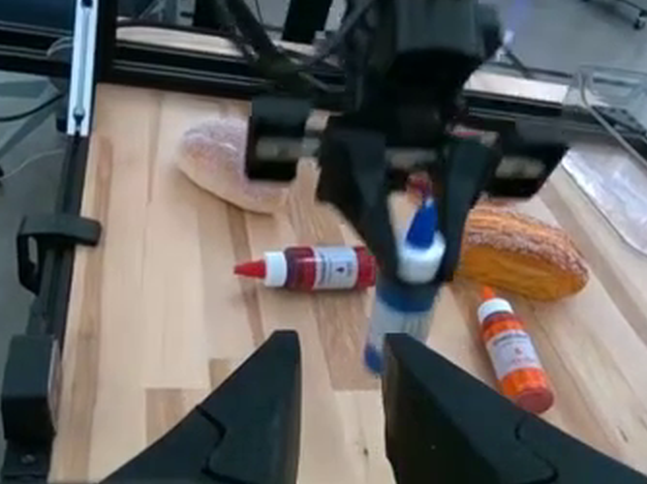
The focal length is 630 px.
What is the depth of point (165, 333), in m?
0.453
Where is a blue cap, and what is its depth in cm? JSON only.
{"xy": [423, 229], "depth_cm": 31.1}
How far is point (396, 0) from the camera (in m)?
0.321
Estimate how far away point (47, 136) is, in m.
2.009
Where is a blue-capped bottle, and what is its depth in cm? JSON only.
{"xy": [405, 299], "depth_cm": 31.8}
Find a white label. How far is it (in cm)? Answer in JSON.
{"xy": [336, 258], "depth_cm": 50.7}
